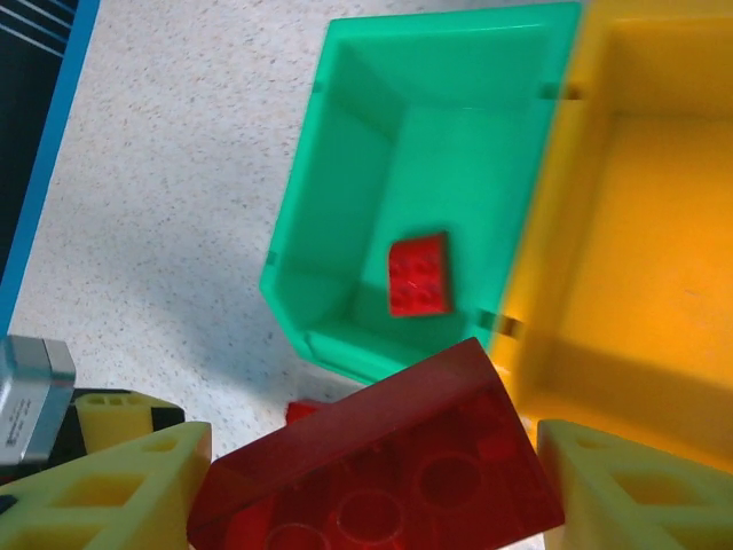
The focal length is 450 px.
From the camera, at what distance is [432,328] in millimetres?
259

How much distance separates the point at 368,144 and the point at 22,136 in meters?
0.540

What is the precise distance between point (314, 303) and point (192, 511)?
176 mm

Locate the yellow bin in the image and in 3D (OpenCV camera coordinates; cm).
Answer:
(641, 229), at (13.0, -2.4, 21.1)

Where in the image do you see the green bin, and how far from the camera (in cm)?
(333, 195), 24.6 cm

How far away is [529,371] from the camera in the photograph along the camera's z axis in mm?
193

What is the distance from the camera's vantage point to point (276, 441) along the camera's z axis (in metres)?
0.091

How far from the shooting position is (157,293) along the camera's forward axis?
398mm

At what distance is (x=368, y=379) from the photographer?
241mm

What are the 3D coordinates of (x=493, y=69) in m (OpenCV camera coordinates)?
(0.058, -0.098, 0.208)

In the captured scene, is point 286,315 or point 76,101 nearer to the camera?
point 286,315

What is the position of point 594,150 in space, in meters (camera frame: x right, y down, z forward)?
(0.102, -0.058, 0.200)

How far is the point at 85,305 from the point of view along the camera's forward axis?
45.6cm

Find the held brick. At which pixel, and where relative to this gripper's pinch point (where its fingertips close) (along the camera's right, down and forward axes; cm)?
(378, 460), offset (0.0, -0.3, -1.4)

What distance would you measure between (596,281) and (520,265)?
0.078 meters

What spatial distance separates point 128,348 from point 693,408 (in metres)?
0.423

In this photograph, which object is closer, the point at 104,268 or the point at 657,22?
the point at 657,22

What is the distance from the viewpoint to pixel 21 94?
54.7 centimetres

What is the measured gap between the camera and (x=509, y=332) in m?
0.163

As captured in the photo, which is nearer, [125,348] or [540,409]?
[540,409]
